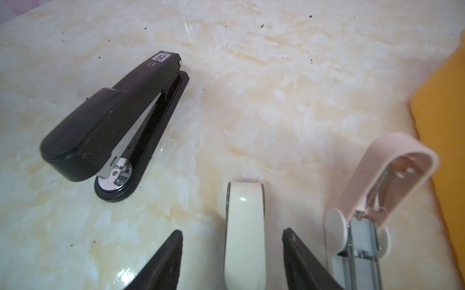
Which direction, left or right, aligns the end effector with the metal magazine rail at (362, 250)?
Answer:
right
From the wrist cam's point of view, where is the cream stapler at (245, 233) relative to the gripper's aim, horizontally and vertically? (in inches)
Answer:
right 0.4; up 0.2
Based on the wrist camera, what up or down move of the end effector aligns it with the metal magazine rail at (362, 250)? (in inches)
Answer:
down 0.6
